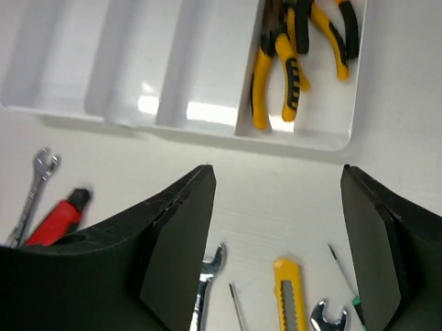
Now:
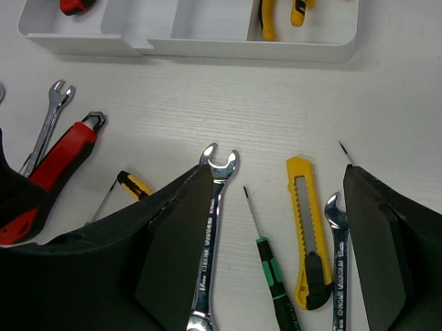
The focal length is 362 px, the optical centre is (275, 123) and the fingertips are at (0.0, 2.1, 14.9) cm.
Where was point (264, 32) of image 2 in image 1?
[255, 120]
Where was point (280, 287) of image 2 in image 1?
out of view
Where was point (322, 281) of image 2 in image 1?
out of view
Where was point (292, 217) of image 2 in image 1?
[277, 322]
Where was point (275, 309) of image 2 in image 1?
out of view
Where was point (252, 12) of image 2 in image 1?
[242, 93]
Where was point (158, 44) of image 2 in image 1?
[144, 126]
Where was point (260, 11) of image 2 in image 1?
[251, 94]
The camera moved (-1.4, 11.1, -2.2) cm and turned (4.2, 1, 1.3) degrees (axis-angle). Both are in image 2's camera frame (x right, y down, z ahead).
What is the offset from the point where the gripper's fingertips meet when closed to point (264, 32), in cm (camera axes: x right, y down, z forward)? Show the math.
Same point in image 1: (255, 120)
Lens distortion: small
Without the rotation = (255, 120) rotated by (-4.2, -1, -1.3) degrees = (249, 147)
Shift in y = 147 − 32 = 115 px
Pixels from centre = 147 − 123 = 24 px
Depth = (focal length × move down − pixels from centre × move ahead) ÷ shift = (362 × 11.1 − 24 × (-2.2)) ÷ 115 = (4018.2 − (-52.8)) ÷ 115 = 4071 ÷ 115 = 35.4 cm
Right of the camera = (x − centre x) × depth ÷ focal length = (264 − 275) × 35.4 ÷ 362 = -1.1 cm
Down from the camera = (y − centre y) × depth ÷ focal length = (32 − 123) × 35.4 ÷ 362 = -8.9 cm
From the fingertips = (right, down, depth) − fingertips = (-1.1, -8.9, 35.4) − (0.0, 2.1, 14.9) = (-1.1, -11.0, 20.5) cm
Would the fingertips close on that exact spot? no
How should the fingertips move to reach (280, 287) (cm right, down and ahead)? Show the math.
Same point in image 1: out of view, so can't triangulate
Estimated depth ≈ 29.8 cm
Right of the camera ≈ 0.4 cm
Down from the camera ≈ 13.7 cm
From the fingertips = (right, down, depth) − fingertips = (0.4, 13.7, 29.8) − (0.0, 2.1, 14.9) = (0.4, 11.6, 14.9) cm
Would the fingertips close on that exact spot? no
